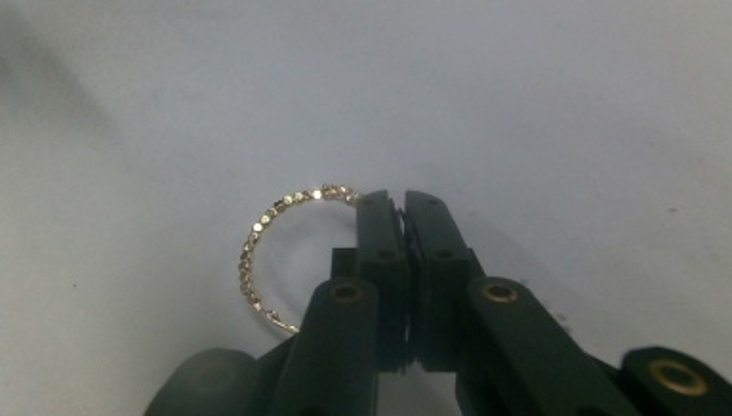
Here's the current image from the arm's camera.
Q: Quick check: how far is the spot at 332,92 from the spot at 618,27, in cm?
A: about 11.5 cm
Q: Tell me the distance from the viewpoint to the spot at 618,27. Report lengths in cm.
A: about 16.1 cm
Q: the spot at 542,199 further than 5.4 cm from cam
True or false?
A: true
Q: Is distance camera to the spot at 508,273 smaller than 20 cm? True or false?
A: true
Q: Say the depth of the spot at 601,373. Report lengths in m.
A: about 0.051 m
